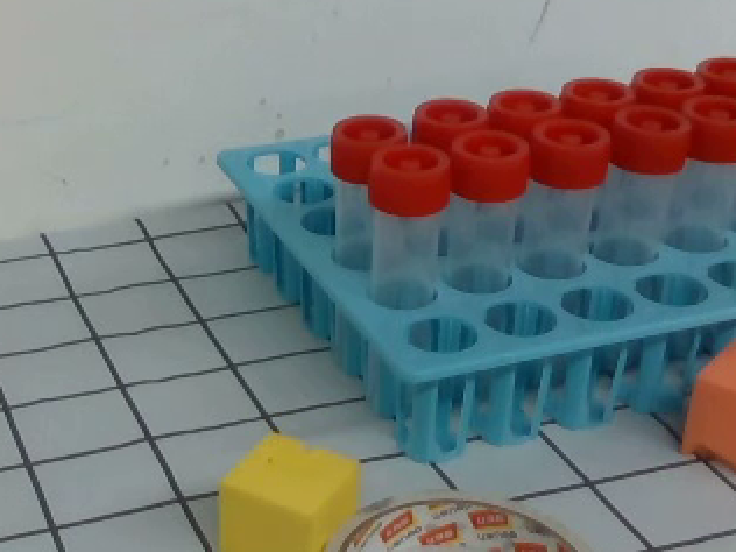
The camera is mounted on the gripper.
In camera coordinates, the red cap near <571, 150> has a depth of 51.8 cm.
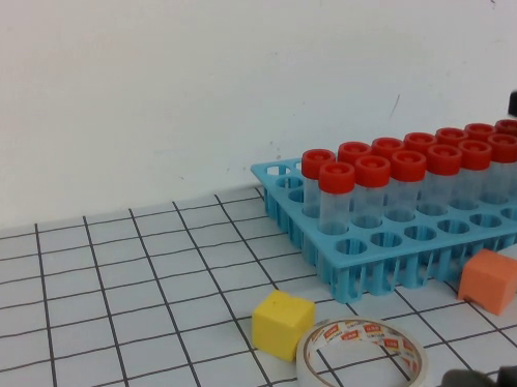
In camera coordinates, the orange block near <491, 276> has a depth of 50.6 cm.
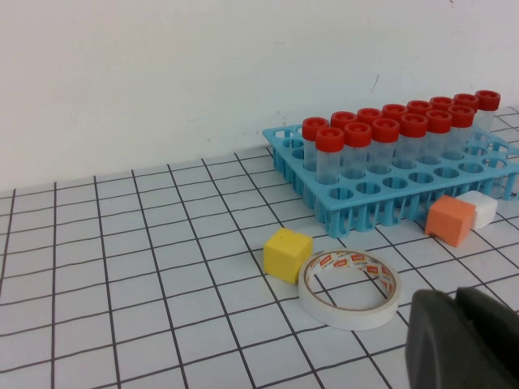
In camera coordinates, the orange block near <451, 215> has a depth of 50.7 cm.
